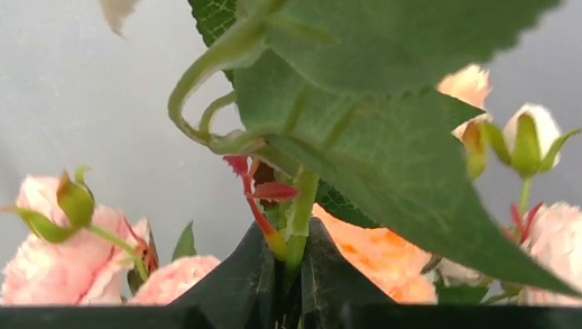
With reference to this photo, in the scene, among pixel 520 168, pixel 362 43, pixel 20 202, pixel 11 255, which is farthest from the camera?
pixel 11 255

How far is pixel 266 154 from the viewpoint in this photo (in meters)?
0.101

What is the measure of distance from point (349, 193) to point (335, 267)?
2.0cm

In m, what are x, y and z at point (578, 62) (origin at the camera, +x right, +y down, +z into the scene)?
(0.232, -0.083, 0.387)

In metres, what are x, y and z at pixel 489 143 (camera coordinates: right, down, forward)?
(0.098, -0.010, 0.237)

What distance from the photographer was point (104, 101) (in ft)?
1.434

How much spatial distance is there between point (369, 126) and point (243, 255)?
47 mm

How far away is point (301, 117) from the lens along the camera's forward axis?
0.084 meters

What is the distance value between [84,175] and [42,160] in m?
0.042

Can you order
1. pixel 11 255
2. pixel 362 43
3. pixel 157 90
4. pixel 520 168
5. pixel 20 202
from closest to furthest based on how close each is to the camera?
pixel 362 43 → pixel 20 202 → pixel 520 168 → pixel 157 90 → pixel 11 255

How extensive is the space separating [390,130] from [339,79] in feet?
0.037

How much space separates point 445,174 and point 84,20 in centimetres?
38.4

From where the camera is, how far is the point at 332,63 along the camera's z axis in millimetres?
74

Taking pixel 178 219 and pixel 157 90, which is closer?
pixel 157 90

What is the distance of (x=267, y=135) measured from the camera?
0.302 feet

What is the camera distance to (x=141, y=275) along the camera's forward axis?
23.6 cm

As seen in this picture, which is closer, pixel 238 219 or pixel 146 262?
pixel 146 262

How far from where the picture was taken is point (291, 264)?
106 mm

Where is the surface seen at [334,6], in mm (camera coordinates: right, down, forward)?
(6, -23, 69)

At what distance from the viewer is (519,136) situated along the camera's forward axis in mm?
223

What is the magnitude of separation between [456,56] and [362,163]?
0.023m

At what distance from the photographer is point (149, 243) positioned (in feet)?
0.801

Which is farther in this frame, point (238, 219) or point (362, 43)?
point (238, 219)
